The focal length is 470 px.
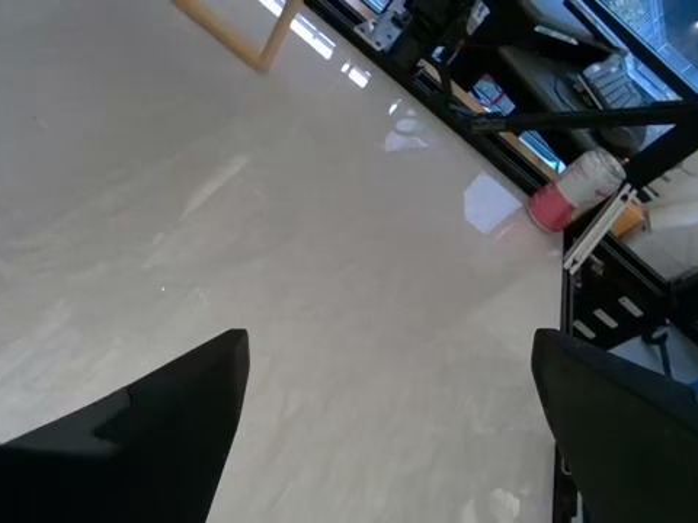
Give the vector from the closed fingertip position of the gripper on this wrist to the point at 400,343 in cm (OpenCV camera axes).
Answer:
(3.6, 5.1, 29.9)

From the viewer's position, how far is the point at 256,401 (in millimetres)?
306

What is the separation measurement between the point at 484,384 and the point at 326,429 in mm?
183

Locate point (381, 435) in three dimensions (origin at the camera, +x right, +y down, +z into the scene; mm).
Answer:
(24, 128, 344)

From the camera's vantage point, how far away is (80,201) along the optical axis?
31.8cm

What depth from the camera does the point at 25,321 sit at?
258mm

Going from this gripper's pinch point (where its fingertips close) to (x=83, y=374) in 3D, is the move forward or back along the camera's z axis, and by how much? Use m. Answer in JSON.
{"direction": "forward", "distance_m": 0.150}

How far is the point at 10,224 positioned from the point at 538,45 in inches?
42.06

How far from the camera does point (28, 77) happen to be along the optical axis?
35.2cm

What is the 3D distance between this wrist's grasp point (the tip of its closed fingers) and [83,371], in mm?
223

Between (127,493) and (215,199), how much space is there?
1.131 ft

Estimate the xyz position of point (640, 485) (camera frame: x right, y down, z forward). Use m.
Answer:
(0.045, 0.034, 0.072)

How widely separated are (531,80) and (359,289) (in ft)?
2.334

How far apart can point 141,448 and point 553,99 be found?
3.294 feet

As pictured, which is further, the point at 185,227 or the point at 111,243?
the point at 185,227

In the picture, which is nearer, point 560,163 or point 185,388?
point 185,388

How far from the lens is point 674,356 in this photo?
295.8 centimetres

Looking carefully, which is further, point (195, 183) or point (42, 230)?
point (195, 183)

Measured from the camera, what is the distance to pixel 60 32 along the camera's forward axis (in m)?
0.395

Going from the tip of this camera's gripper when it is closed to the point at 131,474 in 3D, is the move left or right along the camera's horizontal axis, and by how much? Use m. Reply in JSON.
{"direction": "left", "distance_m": 0.037}

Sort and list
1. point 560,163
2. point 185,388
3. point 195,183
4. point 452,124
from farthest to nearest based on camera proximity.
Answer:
point 560,163 → point 452,124 → point 195,183 → point 185,388

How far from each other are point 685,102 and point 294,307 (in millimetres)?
585

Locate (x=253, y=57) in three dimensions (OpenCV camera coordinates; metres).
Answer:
(-0.106, -0.226, 0.519)

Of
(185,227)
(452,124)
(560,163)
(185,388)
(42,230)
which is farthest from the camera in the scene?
(560,163)

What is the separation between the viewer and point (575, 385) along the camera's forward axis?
88mm

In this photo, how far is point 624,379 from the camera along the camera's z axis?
0.077 meters

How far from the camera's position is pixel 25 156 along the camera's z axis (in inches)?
12.37
